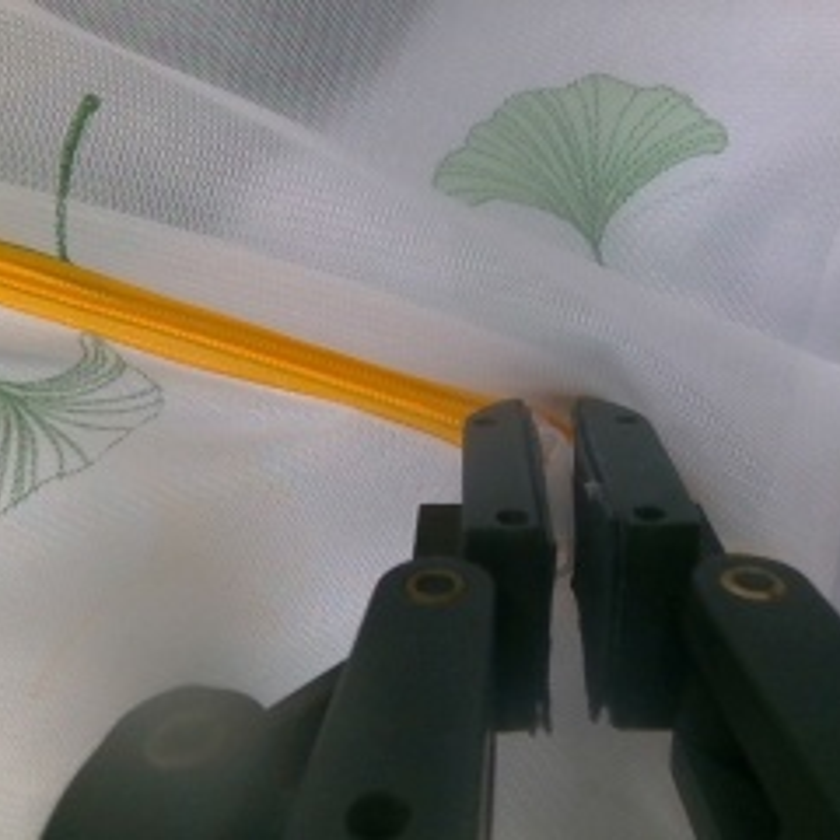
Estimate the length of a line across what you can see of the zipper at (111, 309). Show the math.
Actual size ≈ 1.1 cm
Opposite edges: (103, 335), (120, 282)
Apparent size = √((120 - 103)² + (335 - 282)²) = 56 px
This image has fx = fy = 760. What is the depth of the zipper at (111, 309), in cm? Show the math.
Depth = focal length × actual size / apparent size = 760 × 1.1 / 56 = 14.9 cm
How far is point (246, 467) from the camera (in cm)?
13.9
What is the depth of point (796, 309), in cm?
12.2
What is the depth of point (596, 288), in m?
0.118
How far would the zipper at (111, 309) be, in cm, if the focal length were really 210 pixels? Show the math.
Depth = focal length × actual size / apparent size = 210 × 1.1 / 56 = 4.1 cm
